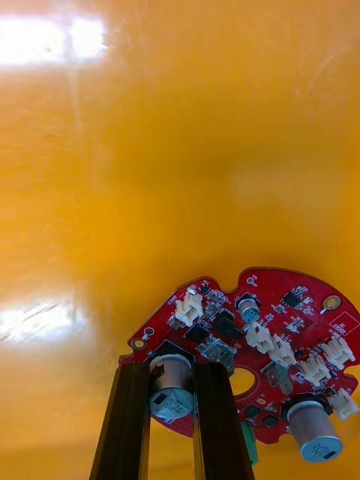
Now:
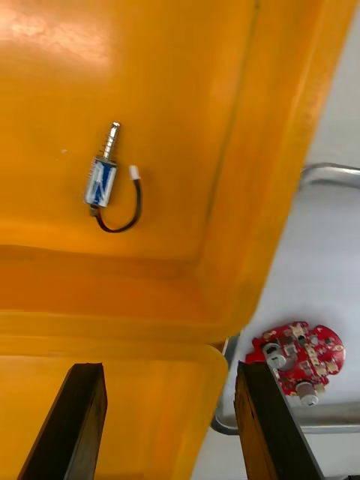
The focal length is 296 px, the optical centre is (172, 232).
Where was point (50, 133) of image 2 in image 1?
out of view
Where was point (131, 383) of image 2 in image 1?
out of view
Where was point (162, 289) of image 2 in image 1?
out of view
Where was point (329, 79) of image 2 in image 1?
out of view
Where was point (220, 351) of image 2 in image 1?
out of view
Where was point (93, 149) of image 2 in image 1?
out of view
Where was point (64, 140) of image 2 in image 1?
out of view
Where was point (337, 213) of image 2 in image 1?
out of view
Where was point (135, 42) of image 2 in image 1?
out of view
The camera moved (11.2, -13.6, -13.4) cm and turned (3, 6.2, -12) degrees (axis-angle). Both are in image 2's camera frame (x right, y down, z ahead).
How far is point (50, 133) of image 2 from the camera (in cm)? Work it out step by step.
Same point in image 1: out of view, so can't triangulate
Depth by eye ≈ 18.2 cm
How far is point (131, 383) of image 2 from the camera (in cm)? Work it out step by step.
Same point in image 1: out of view, so can't triangulate
Depth by eye ≈ 27.1 cm
